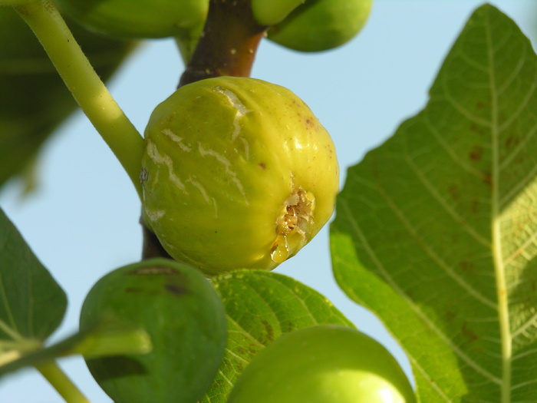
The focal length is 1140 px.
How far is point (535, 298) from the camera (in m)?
0.234
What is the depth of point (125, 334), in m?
0.208
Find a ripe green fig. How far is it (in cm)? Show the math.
Position in the image: (236, 173)
Opposite edges: (146, 152), (334, 198)
Apparent span = sqrt((334 - 146)^2 + (198 - 152)^2) = 194 px
Physical span ≈ 4.5 cm
Distance = focal length * physical span / apparent span = 1140 * 4.5 / 194 = 26.4 cm
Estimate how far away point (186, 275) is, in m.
0.238
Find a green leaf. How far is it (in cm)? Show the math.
Position in the image: (262, 318)
Opposite edges: (201, 400), (304, 285)
Apparent span = sqrt((304 - 201)^2 + (400 - 285)^2) = 154 px
Physical span ≈ 3.5 cm
Distance = focal length * physical span / apparent span = 1140 * 3.5 / 154 = 25.9 cm
